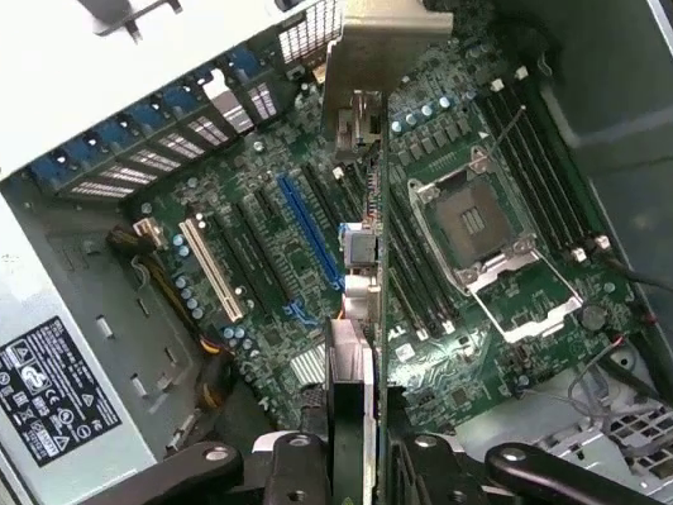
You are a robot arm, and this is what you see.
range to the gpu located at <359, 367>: 14 centimeters
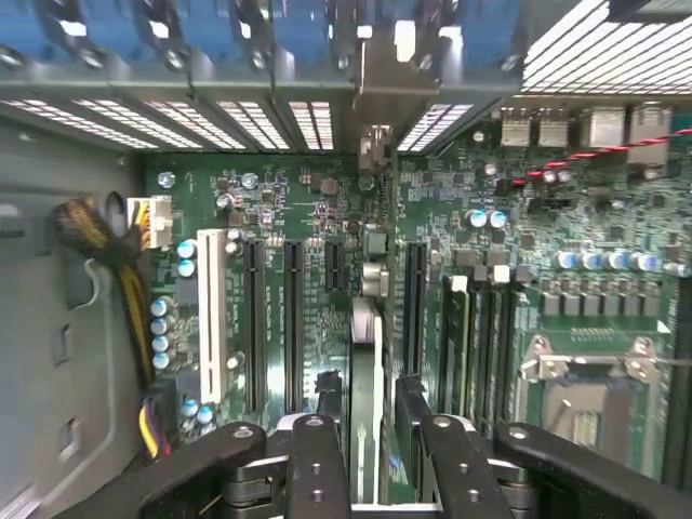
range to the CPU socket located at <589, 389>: 22 centimeters
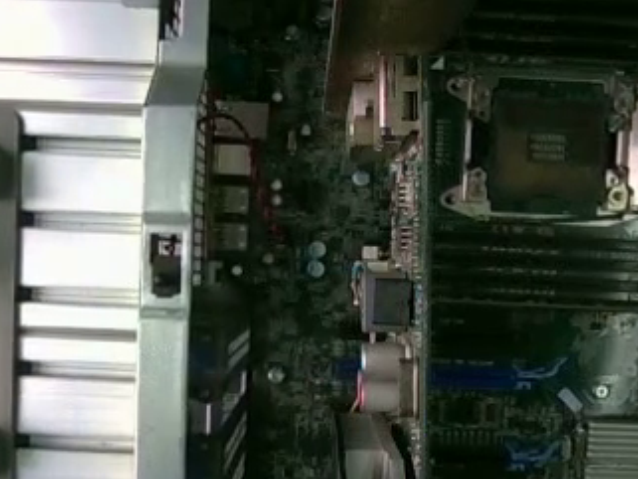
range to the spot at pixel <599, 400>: 39 centimeters
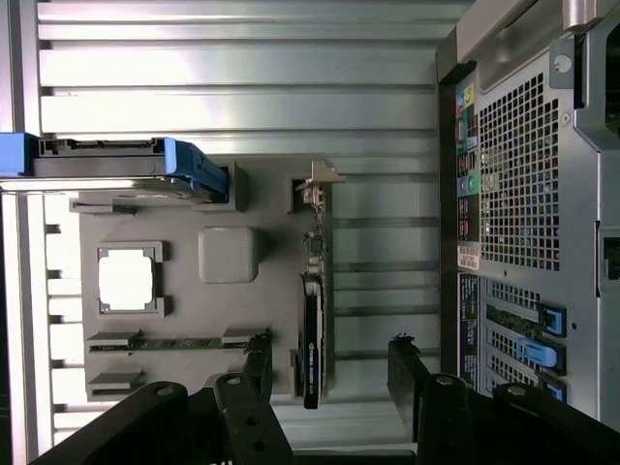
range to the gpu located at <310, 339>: 26 centimeters
